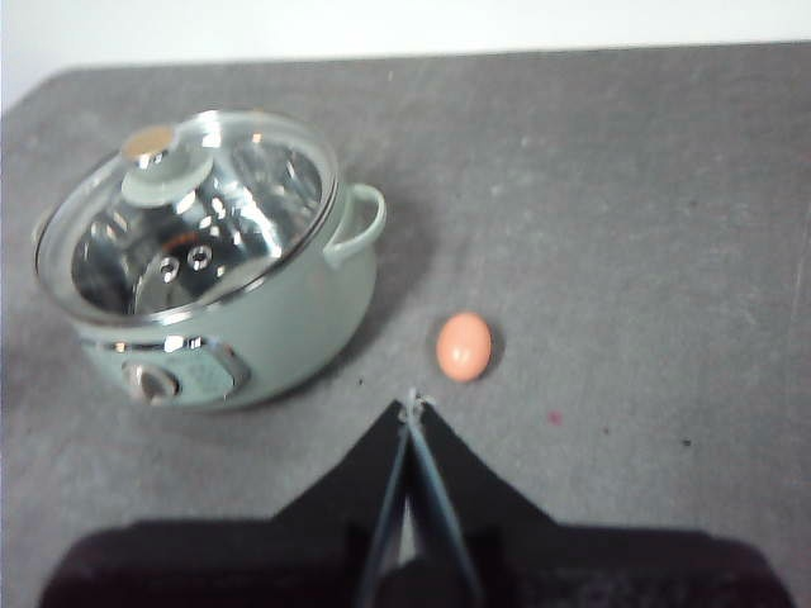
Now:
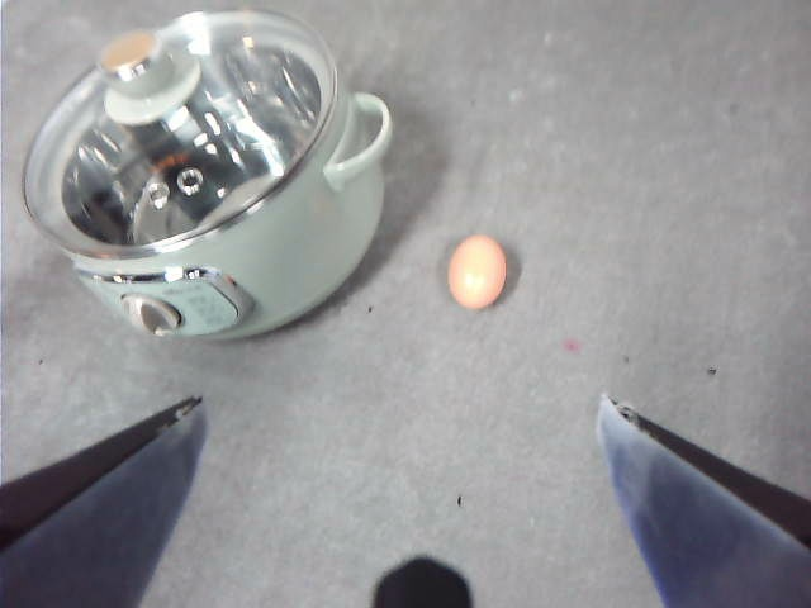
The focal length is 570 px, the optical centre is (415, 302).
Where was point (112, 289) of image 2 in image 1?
[113, 357]
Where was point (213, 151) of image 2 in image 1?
[216, 233]
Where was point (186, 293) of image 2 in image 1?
[186, 361]
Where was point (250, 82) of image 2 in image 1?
[255, 173]
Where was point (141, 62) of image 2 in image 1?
[160, 152]
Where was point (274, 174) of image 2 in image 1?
[272, 255]
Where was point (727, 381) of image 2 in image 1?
[701, 452]
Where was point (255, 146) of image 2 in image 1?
[256, 229]
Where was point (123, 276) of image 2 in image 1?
[125, 344]
